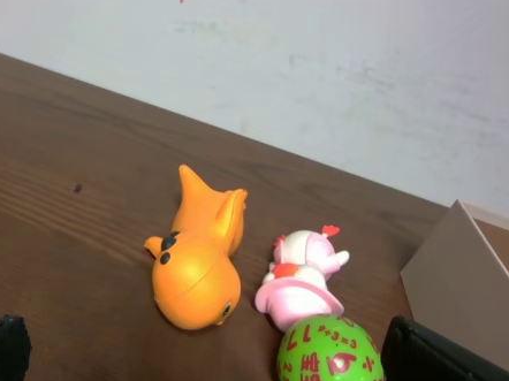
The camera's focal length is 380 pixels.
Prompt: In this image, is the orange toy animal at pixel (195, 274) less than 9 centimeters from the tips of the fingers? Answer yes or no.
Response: no

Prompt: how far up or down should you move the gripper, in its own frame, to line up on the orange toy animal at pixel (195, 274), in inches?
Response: The gripper should go 3 inches down.

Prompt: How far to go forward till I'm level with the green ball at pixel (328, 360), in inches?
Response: 3 inches in the pointing direction.

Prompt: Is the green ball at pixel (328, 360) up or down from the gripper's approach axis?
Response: The gripper should go down.

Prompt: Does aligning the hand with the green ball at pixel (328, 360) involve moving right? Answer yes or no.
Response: yes

